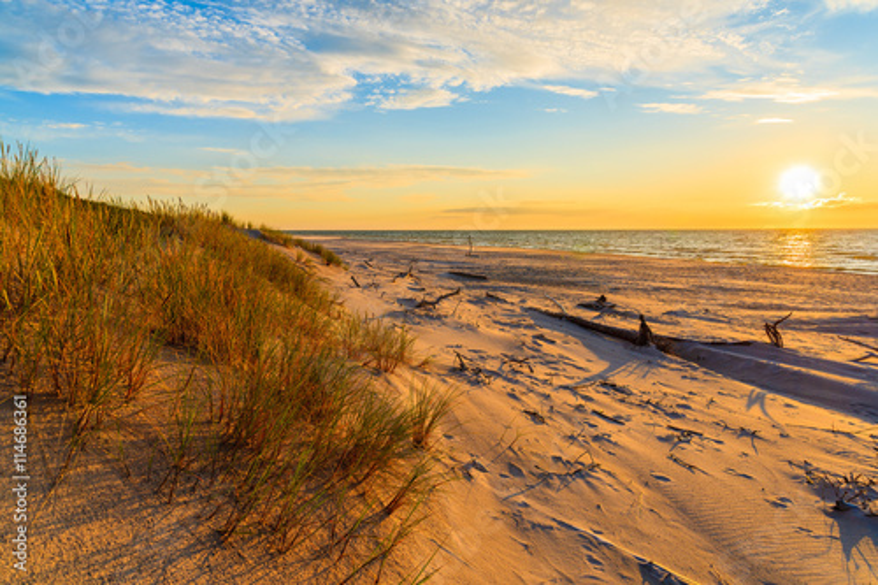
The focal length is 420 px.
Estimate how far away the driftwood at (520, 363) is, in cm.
496.5
